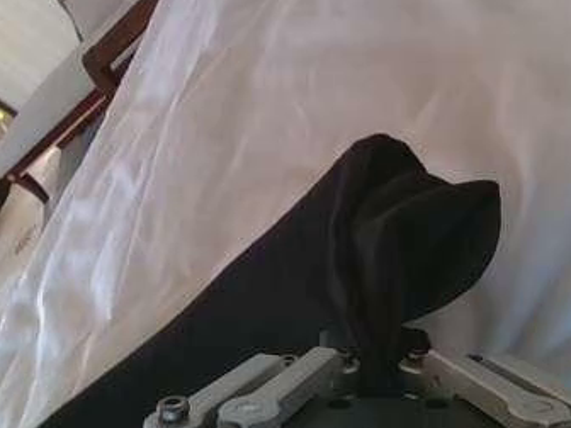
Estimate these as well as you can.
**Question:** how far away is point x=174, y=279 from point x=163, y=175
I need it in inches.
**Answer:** 5.1 in

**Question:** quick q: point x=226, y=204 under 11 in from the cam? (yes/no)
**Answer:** no

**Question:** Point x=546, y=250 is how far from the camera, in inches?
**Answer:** 9.8 in

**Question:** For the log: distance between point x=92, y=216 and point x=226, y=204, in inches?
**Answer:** 10.1 in

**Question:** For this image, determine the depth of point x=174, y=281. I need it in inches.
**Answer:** 17.5 in

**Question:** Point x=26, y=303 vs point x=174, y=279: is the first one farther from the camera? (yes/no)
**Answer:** yes

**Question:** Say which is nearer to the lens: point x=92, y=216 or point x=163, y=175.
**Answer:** point x=163, y=175

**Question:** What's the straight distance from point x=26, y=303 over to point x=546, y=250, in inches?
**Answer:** 22.1 in

